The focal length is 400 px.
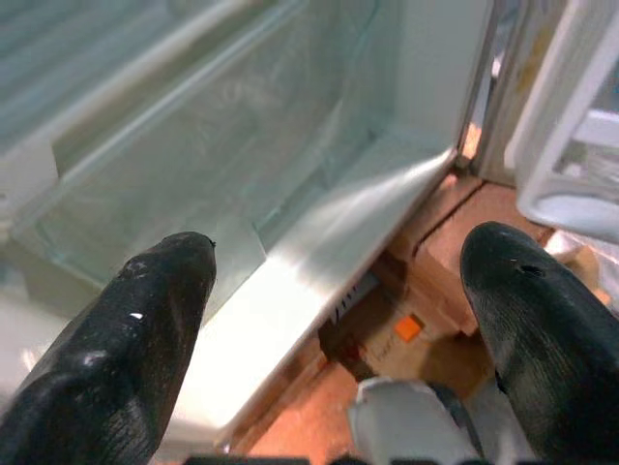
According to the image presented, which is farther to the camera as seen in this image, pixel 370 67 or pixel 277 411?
pixel 277 411

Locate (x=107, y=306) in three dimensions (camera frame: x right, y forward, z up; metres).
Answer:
(-0.033, 0.063, -0.012)

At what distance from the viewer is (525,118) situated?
0.371 m

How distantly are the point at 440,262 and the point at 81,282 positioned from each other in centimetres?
35.6

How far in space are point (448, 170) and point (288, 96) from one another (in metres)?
0.252

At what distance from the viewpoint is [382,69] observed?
409 millimetres

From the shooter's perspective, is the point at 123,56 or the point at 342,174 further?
the point at 342,174

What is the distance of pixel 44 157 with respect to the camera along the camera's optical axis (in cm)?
18.7

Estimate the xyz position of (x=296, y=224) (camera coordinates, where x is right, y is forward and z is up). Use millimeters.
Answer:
(-18, 429, 9)

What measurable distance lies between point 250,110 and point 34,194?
0.155m

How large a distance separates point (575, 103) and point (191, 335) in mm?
346

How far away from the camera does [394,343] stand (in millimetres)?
592

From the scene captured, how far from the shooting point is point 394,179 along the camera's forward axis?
449 mm

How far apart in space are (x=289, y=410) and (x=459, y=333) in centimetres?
25.5

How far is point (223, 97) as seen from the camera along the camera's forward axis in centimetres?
26.2

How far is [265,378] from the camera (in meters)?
0.357

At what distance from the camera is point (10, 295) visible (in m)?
0.215

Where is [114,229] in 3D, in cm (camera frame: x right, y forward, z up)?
(-12.8, 25.2, 0.2)

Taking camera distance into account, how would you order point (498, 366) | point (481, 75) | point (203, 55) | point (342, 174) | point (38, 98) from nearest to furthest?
point (498, 366) → point (38, 98) → point (203, 55) → point (481, 75) → point (342, 174)

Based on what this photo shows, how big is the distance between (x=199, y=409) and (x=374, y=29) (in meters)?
0.376

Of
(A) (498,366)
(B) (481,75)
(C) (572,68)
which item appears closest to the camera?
(A) (498,366)

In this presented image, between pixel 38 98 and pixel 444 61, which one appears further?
pixel 444 61

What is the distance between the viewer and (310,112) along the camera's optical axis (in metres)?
0.359
